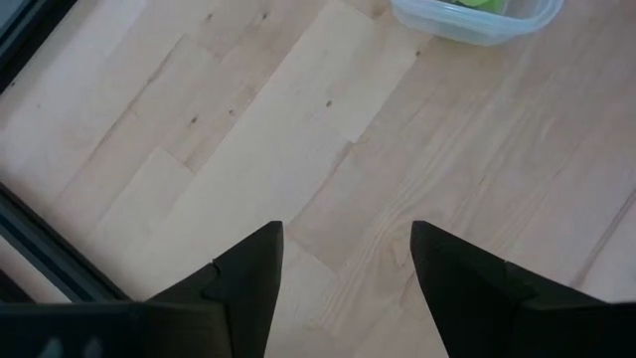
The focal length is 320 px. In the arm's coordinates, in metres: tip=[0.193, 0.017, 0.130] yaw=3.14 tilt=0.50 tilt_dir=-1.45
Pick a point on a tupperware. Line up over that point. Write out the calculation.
Tupperware: at (477, 18)
Where the gripper would land: (346, 233)
Offset right in the image ≈ 0.090 m
Offset up in the image ≈ 0.142 m
Image right, in the arm's axes = (cos(yaw), sin(yaw)) = (cos(3.14), sin(3.14)) = (-1.000, 0.002)
Image up, in the arm's axes = (-sin(yaw), cos(yaw)) = (-0.002, -1.000)
Move = offset right × image right + offset up × image up = 0.090 × (-1.000, 0.002) + 0.142 × (-0.002, -1.000) = (-0.090, -0.142) m
Goal = tip + move = (0.193, 0.017) + (-0.090, -0.142) = (0.103, -0.125) m
Distance to move = √((-0.090)² + (-0.142)²) = 0.168 m
Lined up before the move (within 0.02 m)? 0.168 ≥ 0.02, so no
